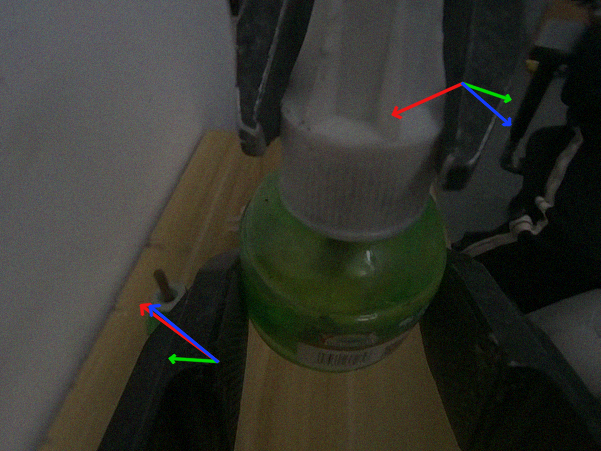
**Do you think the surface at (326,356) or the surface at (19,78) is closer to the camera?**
the surface at (326,356)

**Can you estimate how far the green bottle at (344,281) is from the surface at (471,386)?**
~2.9 centimeters

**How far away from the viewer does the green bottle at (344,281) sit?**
~6.3 centimeters

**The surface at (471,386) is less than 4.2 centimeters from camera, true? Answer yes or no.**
no

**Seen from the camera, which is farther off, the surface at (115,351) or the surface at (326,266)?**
the surface at (115,351)

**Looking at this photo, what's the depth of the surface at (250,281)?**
~7.3 centimeters

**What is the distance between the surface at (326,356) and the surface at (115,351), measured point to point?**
~23.9 centimeters

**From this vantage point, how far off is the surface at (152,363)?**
~5.8 centimeters

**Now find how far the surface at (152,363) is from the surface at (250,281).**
~2.3 centimeters

